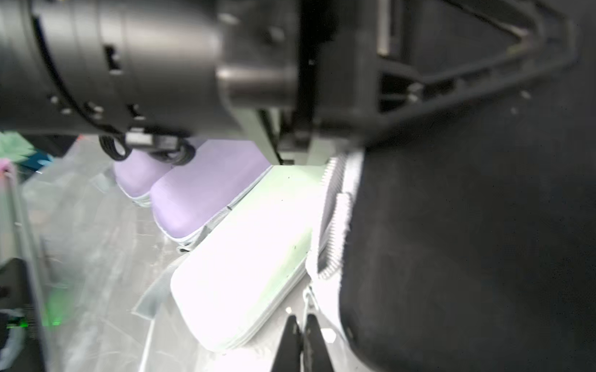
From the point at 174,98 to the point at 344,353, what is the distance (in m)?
0.192

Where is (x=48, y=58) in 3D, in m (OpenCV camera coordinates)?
(-0.074, -0.035, 0.072)

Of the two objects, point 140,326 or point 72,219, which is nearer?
point 140,326

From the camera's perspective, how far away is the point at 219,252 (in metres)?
0.195

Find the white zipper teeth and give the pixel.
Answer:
[336,219]

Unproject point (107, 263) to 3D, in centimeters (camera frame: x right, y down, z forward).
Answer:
(-21.8, 8.2, 27.4)

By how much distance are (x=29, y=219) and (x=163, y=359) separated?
317 mm

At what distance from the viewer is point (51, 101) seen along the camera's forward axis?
78 millimetres

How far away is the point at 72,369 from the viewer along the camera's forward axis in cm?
22.4

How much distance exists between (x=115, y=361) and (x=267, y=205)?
196 millimetres

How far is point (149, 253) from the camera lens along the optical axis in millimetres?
266

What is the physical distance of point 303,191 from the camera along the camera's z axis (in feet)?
0.673

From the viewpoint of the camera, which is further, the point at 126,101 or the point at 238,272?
the point at 238,272

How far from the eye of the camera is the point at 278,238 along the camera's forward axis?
0.630ft

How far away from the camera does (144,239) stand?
0.278 m

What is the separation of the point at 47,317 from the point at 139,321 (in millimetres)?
121

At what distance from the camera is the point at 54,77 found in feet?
0.243

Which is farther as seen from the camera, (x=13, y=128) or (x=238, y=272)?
(x=238, y=272)
